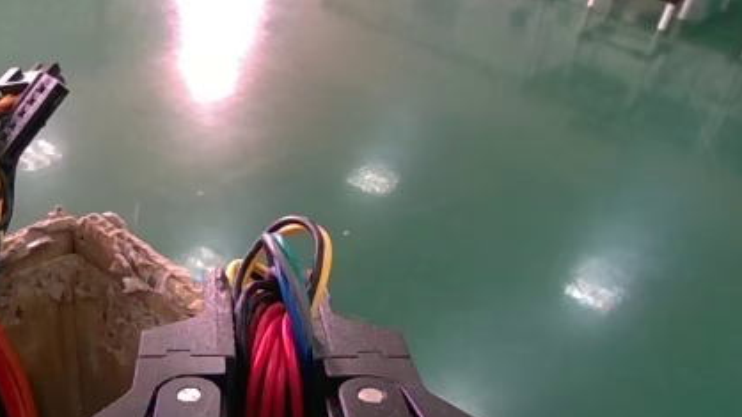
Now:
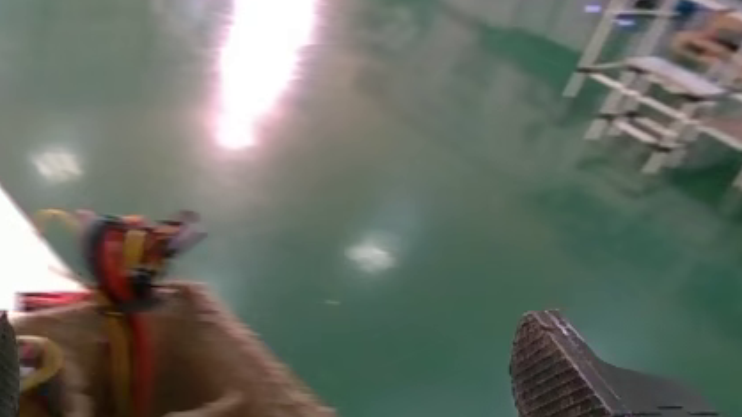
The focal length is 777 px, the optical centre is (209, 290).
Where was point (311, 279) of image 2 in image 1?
[317, 213]
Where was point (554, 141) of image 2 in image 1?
[546, 19]
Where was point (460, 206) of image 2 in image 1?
[464, 104]
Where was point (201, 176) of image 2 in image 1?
[178, 122]
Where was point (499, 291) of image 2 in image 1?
[526, 187]
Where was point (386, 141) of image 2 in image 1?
[369, 49]
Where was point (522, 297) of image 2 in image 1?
[553, 188]
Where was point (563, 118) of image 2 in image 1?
out of view
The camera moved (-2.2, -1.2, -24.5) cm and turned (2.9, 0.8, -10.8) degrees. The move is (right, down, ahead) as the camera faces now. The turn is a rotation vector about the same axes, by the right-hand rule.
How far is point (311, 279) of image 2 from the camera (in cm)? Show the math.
Match in image 1: (317, 213)
Lens distortion: small
Without the rotation = (317, 213) rotated by (-2.9, -0.8, 10.8) degrees = (314, 273)
Disparity in y = 273 − 279 = -6 px, too small to triangulate
Depth by eye ≈ 229.4 cm
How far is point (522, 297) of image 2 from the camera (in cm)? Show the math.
Match in image 1: (553, 188)
Lens distortion: small
Without the rotation = (553, 188) rotated by (-2.9, -0.8, 10.8) degrees = (548, 293)
Disparity in x = 548 − 522 = 26 px
Pixels from centre = 548 − 209 = 339 px
Depth = (focal length × move right − pixels from centre × move ahead) / disparity = (777 × (-2.2) − 339 × (-24.5)) / 26 = (-1709.4 − (-8305.5)) / 26 = 6596.1 / 26 = 253.7 cm
